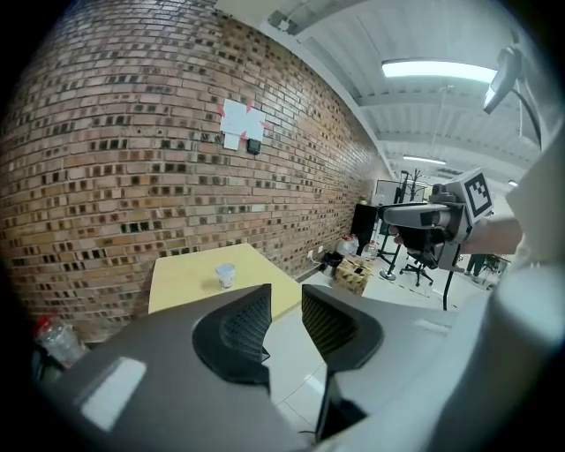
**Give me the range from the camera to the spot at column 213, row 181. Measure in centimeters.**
71.4cm.

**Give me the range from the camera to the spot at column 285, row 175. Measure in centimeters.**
106.1cm.

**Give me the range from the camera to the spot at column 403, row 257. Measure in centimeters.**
242.4cm.

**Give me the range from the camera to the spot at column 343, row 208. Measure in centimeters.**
200.2cm.

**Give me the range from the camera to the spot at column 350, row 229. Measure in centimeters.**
247.3cm.

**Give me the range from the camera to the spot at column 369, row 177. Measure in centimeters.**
260.3cm.

